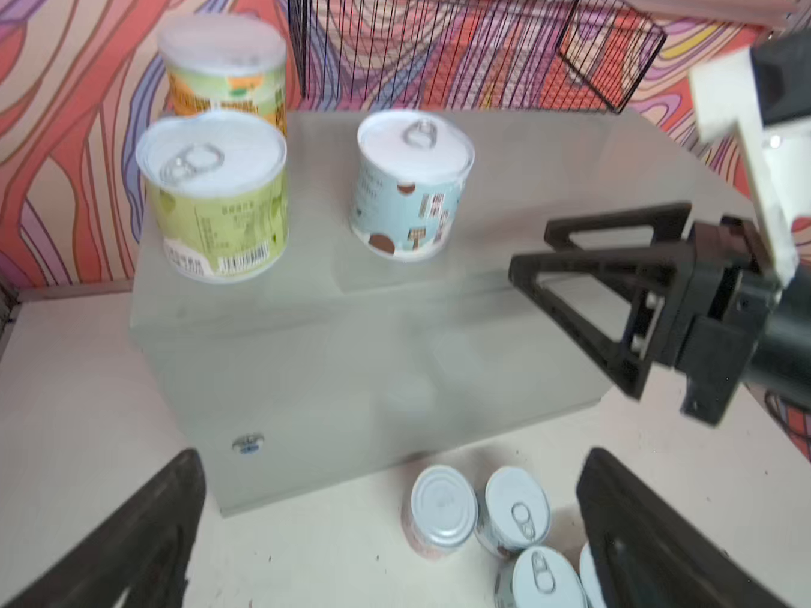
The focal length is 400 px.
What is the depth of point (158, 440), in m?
0.496
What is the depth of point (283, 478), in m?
0.431
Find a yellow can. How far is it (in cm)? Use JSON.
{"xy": [226, 53], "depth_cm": 23.9}
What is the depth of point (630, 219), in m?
0.239
